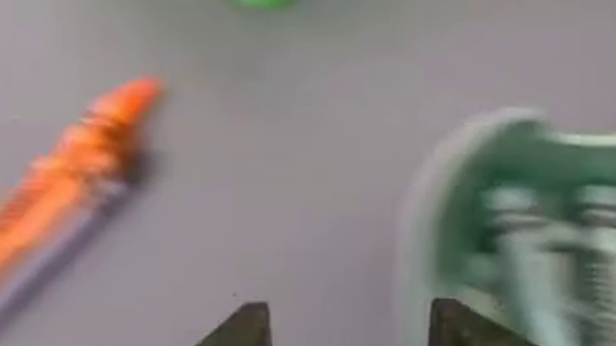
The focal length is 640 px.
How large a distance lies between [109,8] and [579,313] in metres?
0.169

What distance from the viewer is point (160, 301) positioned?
191mm

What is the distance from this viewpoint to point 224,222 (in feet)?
0.632

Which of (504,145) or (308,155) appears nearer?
(504,145)

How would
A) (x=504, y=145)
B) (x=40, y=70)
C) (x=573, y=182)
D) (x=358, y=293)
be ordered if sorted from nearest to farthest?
(x=504, y=145), (x=573, y=182), (x=358, y=293), (x=40, y=70)

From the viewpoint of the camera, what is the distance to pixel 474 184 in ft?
0.502

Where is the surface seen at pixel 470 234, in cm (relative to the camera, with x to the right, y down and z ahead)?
(4.1, 1.6, 16.4)

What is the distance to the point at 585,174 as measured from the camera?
0.158m

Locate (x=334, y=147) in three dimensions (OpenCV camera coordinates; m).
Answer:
(0.008, -0.007, 0.193)

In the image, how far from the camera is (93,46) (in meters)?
0.209

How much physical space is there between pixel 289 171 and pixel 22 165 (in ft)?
0.286

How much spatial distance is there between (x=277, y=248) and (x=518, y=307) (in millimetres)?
69

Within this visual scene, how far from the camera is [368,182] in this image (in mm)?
189

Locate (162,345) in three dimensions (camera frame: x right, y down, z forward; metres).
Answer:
(-0.044, 0.052, 0.188)

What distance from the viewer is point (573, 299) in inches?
6.68

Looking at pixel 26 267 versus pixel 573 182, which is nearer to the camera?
pixel 573 182

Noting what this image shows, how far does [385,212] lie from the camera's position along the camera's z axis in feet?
0.613

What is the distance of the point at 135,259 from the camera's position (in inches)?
7.65

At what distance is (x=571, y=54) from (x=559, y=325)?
0.078m

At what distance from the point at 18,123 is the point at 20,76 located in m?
0.016

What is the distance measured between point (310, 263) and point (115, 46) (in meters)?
0.094

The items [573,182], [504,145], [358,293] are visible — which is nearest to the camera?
[504,145]

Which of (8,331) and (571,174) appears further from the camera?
(8,331)
